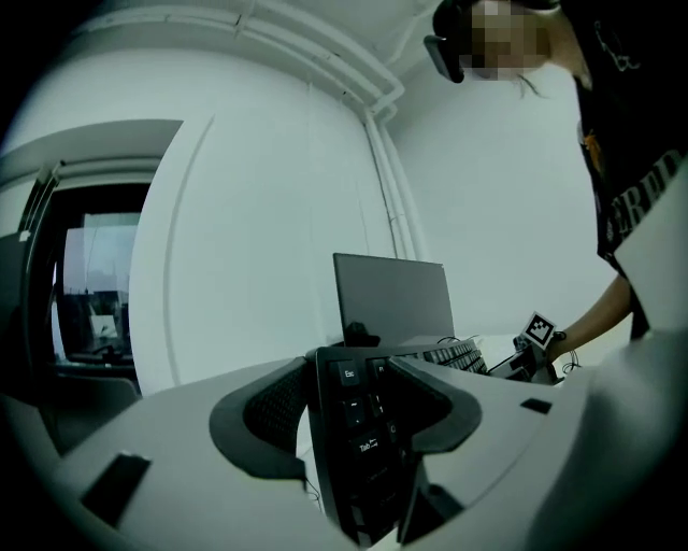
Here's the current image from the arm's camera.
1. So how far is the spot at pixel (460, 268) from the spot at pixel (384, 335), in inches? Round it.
About 35 in, straight-line.
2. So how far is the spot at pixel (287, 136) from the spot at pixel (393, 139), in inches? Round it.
About 45 in, straight-line.
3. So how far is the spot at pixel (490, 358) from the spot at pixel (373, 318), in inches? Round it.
About 26 in, straight-line.
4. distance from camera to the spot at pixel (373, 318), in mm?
Close to 381 mm.
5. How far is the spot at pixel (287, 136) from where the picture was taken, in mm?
It's about 604 mm away.
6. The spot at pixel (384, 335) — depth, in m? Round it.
Roughly 0.39 m from the viewpoint.
